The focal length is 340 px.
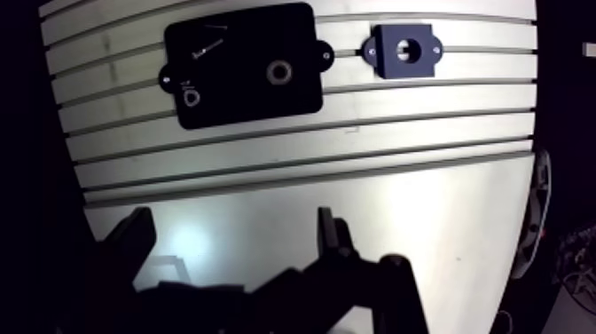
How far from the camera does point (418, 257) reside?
56.4 cm

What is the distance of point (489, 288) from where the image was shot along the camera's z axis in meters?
0.61

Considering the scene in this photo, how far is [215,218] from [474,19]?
1.652ft

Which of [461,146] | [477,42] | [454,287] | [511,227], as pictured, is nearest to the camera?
[477,42]

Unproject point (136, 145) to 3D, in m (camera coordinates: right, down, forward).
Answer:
(-0.242, -0.047, 0.479)

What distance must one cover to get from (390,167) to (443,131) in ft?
0.34

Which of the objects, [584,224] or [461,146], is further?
[584,224]

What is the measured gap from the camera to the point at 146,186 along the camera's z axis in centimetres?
50.6

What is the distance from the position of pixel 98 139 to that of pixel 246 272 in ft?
1.08

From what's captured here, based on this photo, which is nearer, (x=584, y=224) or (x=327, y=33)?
(x=327, y=33)

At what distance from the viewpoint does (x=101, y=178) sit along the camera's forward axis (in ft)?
1.64

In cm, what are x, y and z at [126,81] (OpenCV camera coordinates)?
(-24.6, -13.9, 44.0)

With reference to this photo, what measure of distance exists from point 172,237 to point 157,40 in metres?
0.31

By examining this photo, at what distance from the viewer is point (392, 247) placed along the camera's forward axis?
554 millimetres

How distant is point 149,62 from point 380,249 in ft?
1.53

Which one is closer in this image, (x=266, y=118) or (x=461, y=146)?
(x=266, y=118)

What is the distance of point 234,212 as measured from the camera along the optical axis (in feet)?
1.69

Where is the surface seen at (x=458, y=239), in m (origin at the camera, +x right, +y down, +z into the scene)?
(0.294, 0.113, 0.554)

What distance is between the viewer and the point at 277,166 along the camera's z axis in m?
0.50

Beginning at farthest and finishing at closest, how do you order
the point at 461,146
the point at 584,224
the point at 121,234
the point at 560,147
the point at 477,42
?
the point at 584,224
the point at 560,147
the point at 461,146
the point at 477,42
the point at 121,234

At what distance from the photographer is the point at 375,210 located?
525 mm

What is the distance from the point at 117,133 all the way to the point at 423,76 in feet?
1.50

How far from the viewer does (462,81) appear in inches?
18.08
